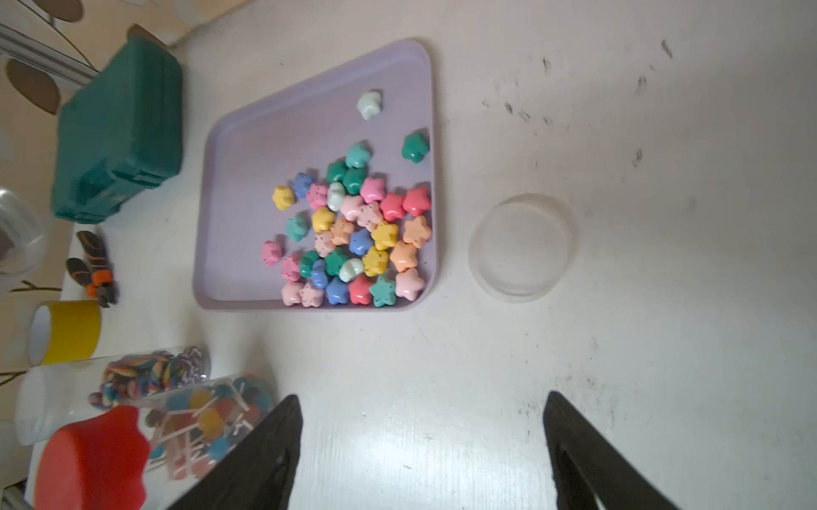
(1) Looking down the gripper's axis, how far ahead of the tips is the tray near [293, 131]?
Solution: 27.2 centimeters.
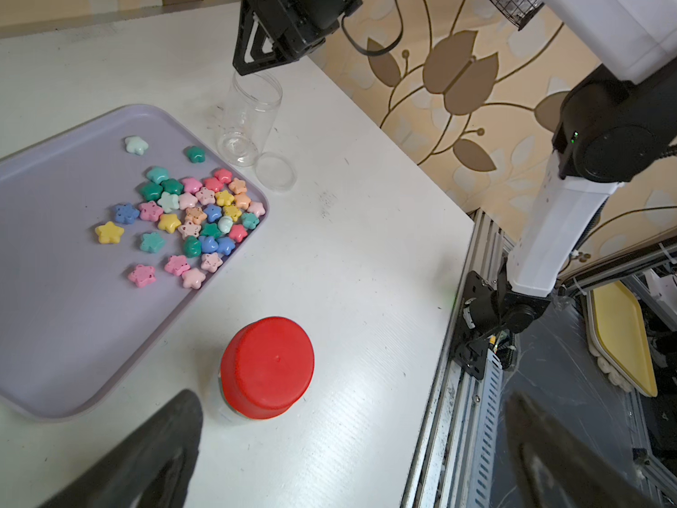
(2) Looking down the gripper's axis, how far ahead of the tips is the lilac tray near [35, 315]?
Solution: 14.9 centimeters.
